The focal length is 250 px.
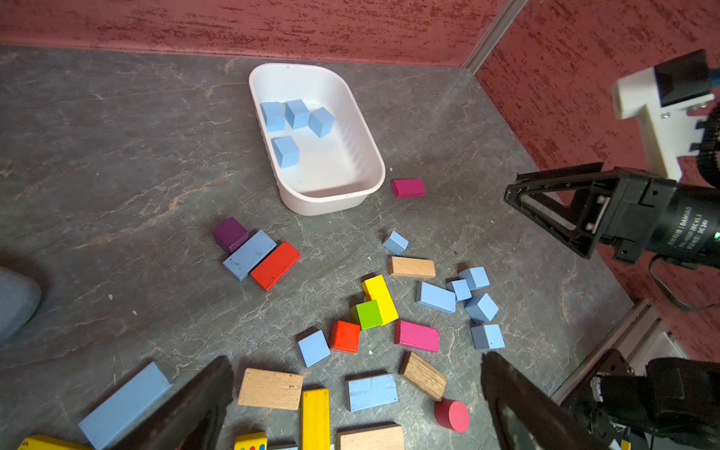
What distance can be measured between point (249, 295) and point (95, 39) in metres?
0.457

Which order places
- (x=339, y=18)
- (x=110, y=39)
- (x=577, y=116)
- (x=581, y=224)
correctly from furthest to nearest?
(x=577, y=116)
(x=339, y=18)
(x=110, y=39)
(x=581, y=224)

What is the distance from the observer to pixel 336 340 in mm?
297

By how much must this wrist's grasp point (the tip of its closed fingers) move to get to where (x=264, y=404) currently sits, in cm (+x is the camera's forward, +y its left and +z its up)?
(15.4, 9.1, -11.7)

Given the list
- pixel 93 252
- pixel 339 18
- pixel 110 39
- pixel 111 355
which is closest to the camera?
pixel 111 355

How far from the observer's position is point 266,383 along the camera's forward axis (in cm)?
25.7

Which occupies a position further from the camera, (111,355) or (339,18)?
(339,18)

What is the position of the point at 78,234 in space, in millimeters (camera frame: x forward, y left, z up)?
(281, 310, -11)

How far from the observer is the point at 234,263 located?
0.308m

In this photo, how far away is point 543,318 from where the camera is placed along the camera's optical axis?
1.496ft

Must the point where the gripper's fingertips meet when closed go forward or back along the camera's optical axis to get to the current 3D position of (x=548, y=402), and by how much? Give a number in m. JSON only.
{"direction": "back", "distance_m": 0.026}

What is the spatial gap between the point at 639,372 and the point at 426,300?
46.6 cm

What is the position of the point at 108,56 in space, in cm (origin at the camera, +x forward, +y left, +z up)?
(38.5, 38.0, 23.9)

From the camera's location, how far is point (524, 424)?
2.85 inches

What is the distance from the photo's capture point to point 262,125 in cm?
34.5

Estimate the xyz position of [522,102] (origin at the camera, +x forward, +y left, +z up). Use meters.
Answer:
(0.711, -0.465, 0.317)

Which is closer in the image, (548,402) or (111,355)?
(548,402)

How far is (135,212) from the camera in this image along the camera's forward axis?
12.15 inches

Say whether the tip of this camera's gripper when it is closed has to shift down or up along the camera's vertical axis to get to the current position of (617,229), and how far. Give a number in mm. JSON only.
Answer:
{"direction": "up", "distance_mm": 46}

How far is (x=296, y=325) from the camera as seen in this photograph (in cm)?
31.6

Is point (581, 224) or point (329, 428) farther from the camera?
point (329, 428)

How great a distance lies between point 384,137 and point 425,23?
1.046ft

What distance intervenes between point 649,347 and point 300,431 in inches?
27.48

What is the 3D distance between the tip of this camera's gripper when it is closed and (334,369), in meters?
0.246

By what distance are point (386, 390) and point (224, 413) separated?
0.860ft

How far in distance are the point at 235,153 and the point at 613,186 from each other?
43.4 centimetres

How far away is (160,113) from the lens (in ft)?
1.230
